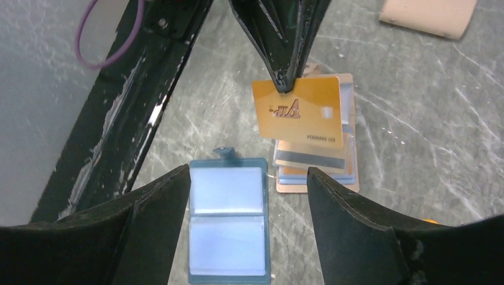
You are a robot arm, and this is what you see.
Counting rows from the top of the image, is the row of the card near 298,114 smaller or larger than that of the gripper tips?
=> smaller
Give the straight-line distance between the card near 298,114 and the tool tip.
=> roughly 0.08 m
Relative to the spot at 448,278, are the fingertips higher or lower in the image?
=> higher
